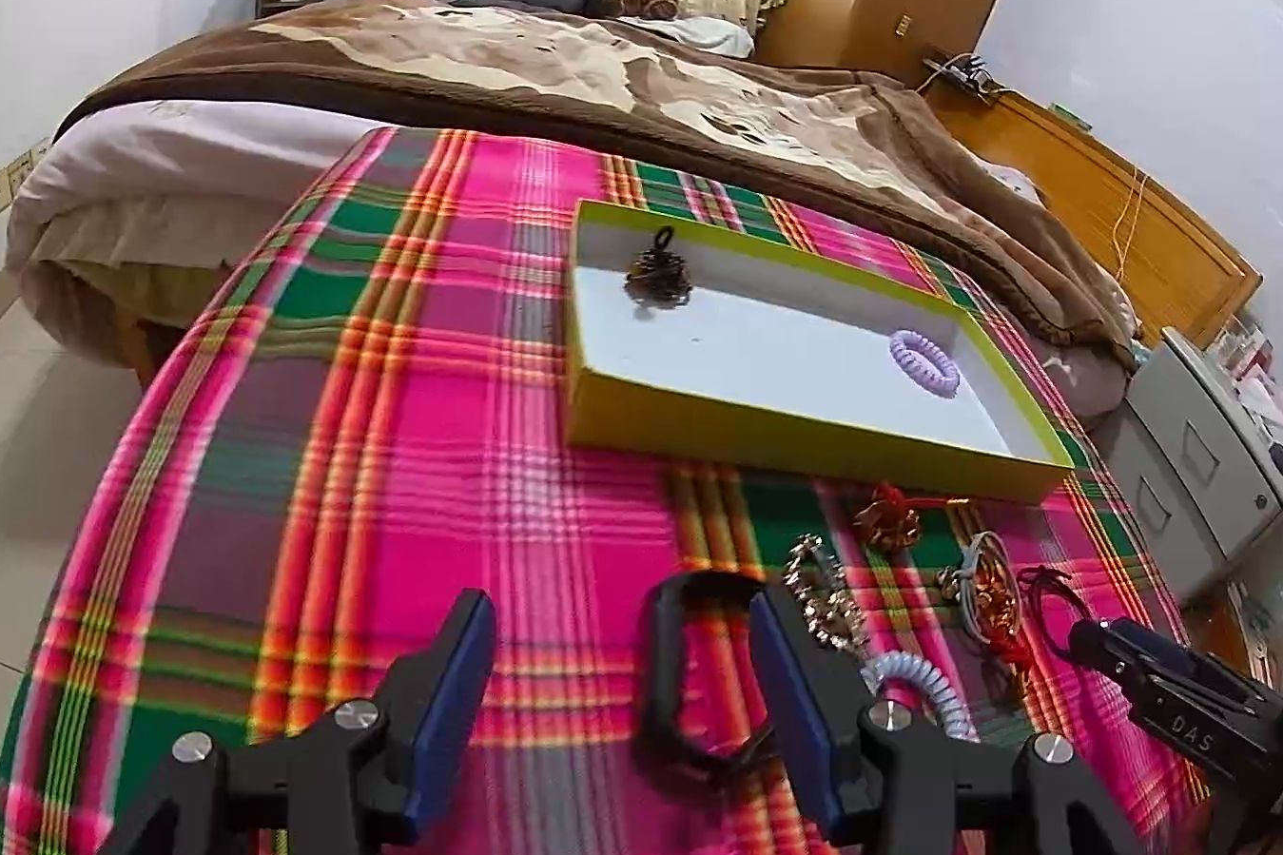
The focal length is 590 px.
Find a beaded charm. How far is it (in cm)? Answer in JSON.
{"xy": [658, 277], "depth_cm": 28.5}
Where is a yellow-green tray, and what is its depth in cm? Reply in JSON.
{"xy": [801, 445], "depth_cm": 21.8}
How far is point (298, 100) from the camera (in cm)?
45.9
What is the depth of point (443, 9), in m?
1.255
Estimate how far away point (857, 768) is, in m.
0.070
